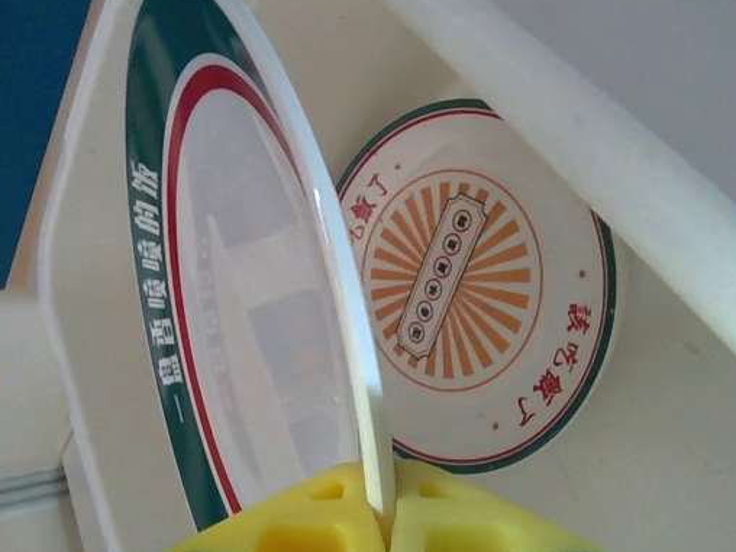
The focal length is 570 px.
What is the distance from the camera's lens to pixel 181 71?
0.512 ft

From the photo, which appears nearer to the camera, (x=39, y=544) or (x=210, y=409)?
(x=210, y=409)

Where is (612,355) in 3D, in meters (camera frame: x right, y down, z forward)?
(0.111, 0.036, 0.255)

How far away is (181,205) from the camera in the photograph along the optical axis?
19.4 cm

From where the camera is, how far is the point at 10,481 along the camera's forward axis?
782 mm

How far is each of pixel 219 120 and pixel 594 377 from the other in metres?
0.17

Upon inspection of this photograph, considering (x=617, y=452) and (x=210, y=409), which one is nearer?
(x=210, y=409)

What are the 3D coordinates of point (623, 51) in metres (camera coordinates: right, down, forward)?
(0.117, -0.102, 0.258)

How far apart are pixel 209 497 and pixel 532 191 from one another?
18.4 centimetres

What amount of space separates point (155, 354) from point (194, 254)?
1.99 inches

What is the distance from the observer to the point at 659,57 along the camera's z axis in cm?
24.7

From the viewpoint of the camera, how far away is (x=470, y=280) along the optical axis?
0.906ft

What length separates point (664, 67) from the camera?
246mm

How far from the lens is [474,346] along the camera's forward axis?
27.2 centimetres

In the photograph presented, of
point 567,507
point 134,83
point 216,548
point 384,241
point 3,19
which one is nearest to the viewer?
point 216,548

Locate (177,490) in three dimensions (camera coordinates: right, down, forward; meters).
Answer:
(-0.081, 0.091, 0.240)

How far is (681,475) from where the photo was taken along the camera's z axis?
9.21 inches

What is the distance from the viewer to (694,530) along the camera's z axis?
0.23 meters

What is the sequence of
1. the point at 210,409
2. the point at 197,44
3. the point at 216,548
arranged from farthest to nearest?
the point at 210,409
the point at 197,44
the point at 216,548

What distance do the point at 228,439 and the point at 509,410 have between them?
4.92 inches

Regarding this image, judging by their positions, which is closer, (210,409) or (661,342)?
(210,409)

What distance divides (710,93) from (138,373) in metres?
0.28

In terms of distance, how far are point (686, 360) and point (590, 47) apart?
15.0cm
